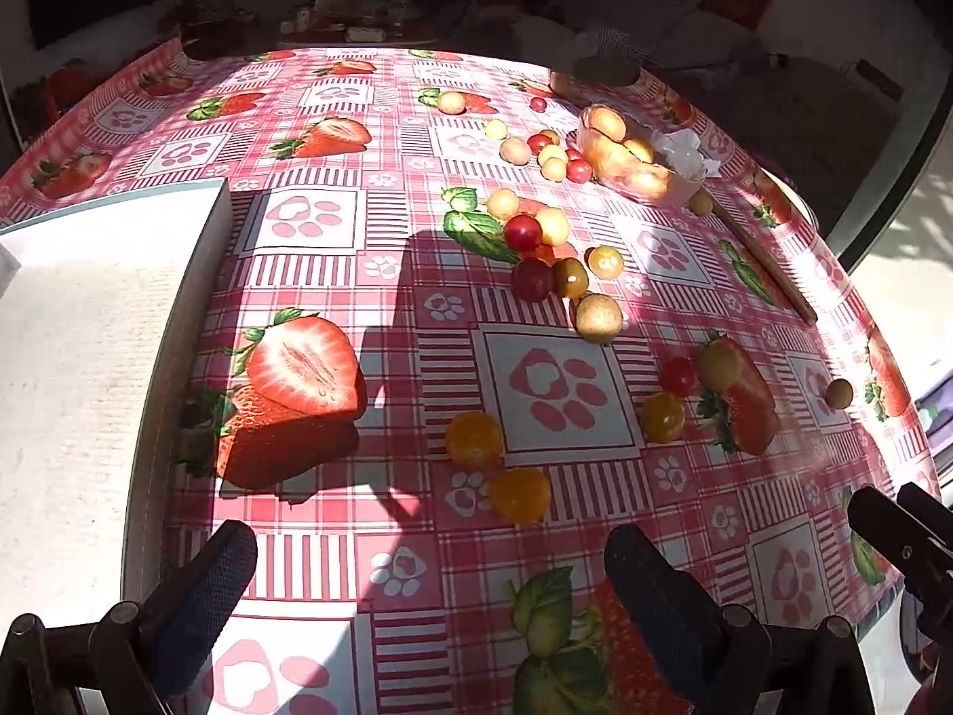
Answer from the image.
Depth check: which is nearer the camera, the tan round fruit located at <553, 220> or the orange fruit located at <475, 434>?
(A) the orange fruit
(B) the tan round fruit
(A) the orange fruit
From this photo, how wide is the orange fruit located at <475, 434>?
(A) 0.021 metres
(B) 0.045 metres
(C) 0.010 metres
(A) 0.021 metres
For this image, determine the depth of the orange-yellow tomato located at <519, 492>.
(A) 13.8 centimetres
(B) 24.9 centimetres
(A) 13.8 centimetres
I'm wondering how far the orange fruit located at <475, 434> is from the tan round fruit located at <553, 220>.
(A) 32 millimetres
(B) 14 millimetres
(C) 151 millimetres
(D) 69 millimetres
(C) 151 millimetres
